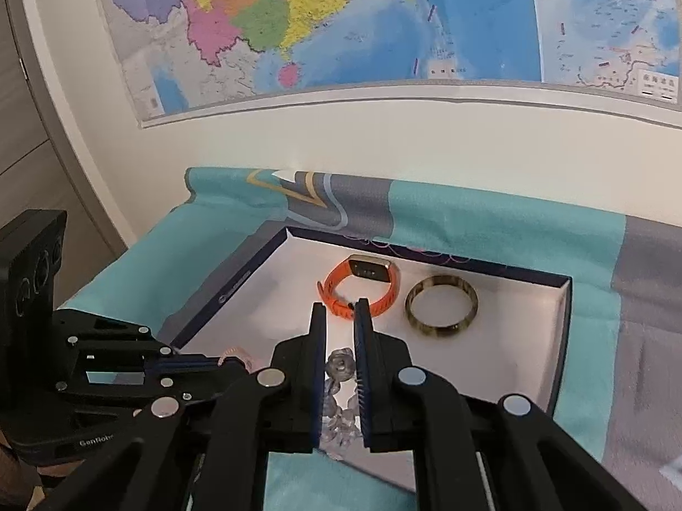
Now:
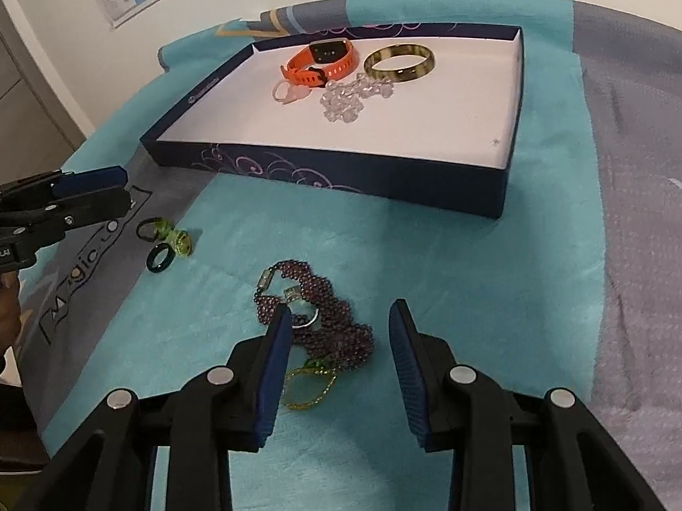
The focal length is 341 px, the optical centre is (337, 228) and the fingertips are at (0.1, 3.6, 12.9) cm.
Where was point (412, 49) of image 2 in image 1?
[457, 282]
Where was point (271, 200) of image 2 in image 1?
[311, 469]
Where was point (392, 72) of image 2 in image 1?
[434, 328]
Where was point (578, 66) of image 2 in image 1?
[618, 318]
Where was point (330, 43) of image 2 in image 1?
[371, 263]
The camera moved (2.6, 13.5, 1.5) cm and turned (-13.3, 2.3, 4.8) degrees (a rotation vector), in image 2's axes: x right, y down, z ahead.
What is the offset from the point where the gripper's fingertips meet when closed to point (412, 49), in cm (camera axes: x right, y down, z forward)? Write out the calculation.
In image 1: (457, 282)
Lens distortion: too large to triangulate
Depth: about 27.6 cm
Right of the camera: about 6.9 cm
Down from the camera: about -16.5 cm
From the fingertips = (right, down, depth) - fingertips = (6.9, -16.5, 27.6) - (0.1, 3.6, 12.9) = (6.8, -20.1, 14.7) cm
Would the fingertips close on that exact spot? no
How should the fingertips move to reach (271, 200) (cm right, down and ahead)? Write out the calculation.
In image 1: (311, 469)
Lens distortion: too large to triangulate
Depth: about 20.7 cm
Right of the camera = (x - centre x) * depth / focal length = (271 - 337) * 20.7 / 341 = -4.0 cm
Down from the camera = (y - centre y) * depth / focal length = (200 - 228) * 20.7 / 341 = -1.7 cm
From the fingertips = (right, down, depth) - fingertips = (-4.0, -1.7, 20.7) - (0.1, 3.6, 12.9) = (-4.1, -5.3, 7.8) cm
Would the fingertips close on that exact spot? no
